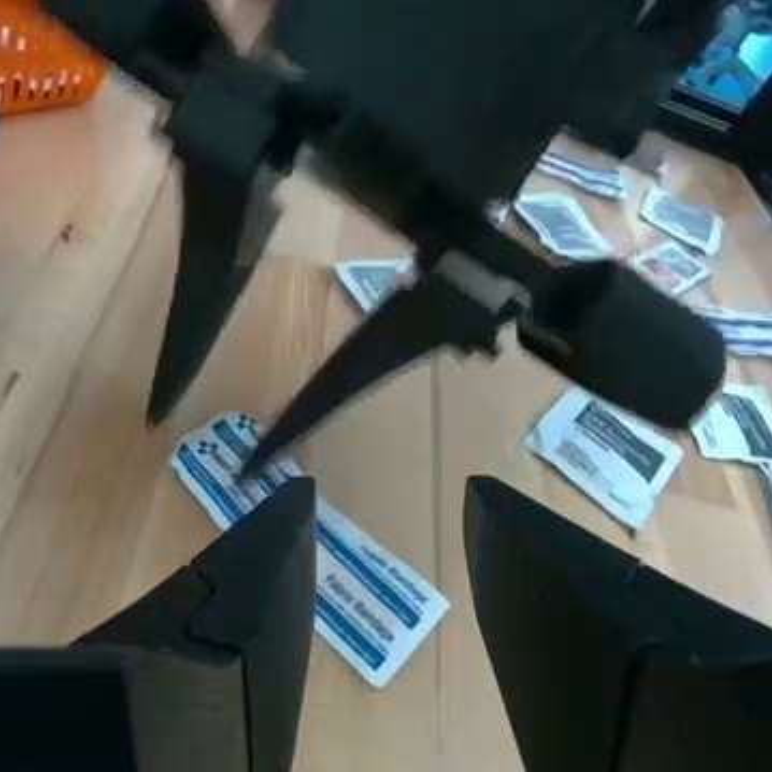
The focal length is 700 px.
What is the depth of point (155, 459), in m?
0.21
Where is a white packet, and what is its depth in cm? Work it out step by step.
Position in the image: (616, 459)
Endpoints: (544, 415), (661, 491)
Apparent span = sqrt((661 - 544)^2 + (491 - 415)^2) = 140 px
Actual span ≈ 5.3 cm
Depth = focal length * actual span / apparent span = 700 * 5.3 / 140 = 26.5 cm
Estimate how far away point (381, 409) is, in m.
0.25
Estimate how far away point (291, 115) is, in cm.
15.9
